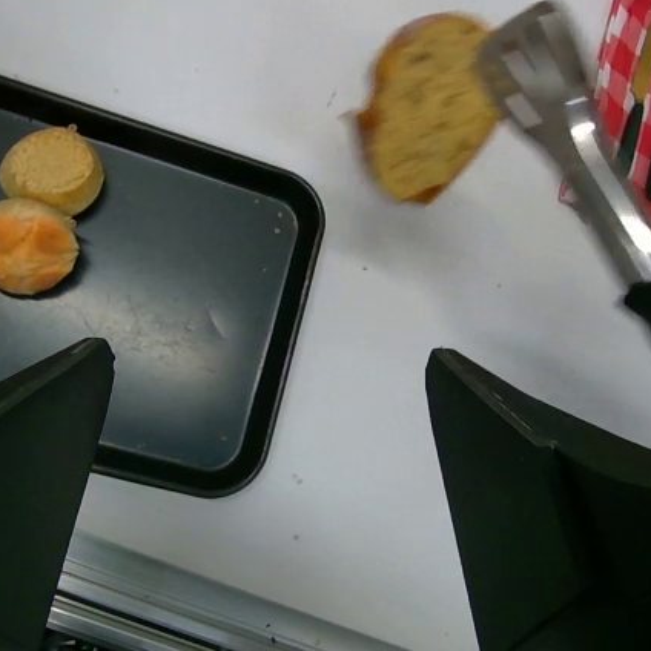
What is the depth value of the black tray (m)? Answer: Approx. 0.448 m
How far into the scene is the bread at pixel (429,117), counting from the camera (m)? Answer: Approx. 0.328 m
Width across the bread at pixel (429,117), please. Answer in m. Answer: Approx. 0.072 m
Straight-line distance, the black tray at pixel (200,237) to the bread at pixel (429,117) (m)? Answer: Approx. 0.194 m
